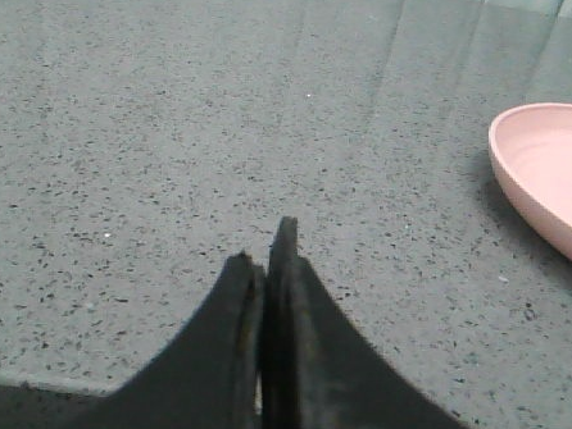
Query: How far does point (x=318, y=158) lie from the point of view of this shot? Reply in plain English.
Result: Seen from the camera, point (x=318, y=158) lies at a depth of 12.8 in.
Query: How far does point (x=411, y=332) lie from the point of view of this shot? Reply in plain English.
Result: Seen from the camera, point (x=411, y=332) lies at a depth of 8.9 in.
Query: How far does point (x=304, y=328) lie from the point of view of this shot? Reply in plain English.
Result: Seen from the camera, point (x=304, y=328) lies at a depth of 3.6 in.
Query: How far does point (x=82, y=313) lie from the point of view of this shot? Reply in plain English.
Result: Seen from the camera, point (x=82, y=313) lies at a depth of 8.0 in.
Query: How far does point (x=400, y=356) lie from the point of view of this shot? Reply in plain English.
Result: Seen from the camera, point (x=400, y=356) lies at a depth of 8.5 in.
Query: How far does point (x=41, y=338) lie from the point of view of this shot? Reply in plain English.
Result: Seen from the camera, point (x=41, y=338) lies at a depth of 7.5 in.
